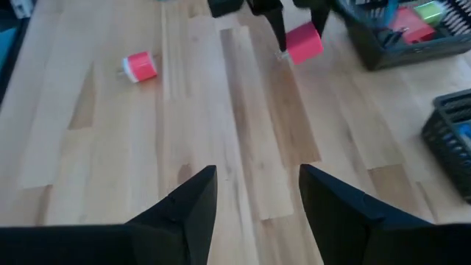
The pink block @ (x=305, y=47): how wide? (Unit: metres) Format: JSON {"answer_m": 0.038}
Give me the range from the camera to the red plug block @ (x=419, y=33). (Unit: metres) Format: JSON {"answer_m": 0.298}
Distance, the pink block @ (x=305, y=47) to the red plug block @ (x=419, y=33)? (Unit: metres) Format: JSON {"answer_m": 0.153}
